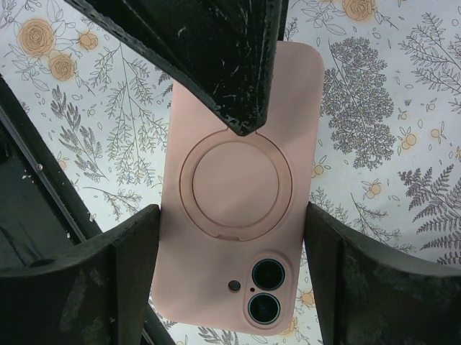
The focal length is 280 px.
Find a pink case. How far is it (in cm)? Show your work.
Pixel: (235, 193)
Edges: (164, 175), (309, 192)
Size in pixels = sqrt((309 - 164)**2 + (192 - 175)**2) = 146 px
True size ~ 7.3 cm
Distance = focal length * true size / size in pixels = 280 * 7.3 / 146 = 14.0 cm
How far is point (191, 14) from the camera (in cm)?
7.5
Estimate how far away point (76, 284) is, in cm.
6.8
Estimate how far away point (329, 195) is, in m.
0.288
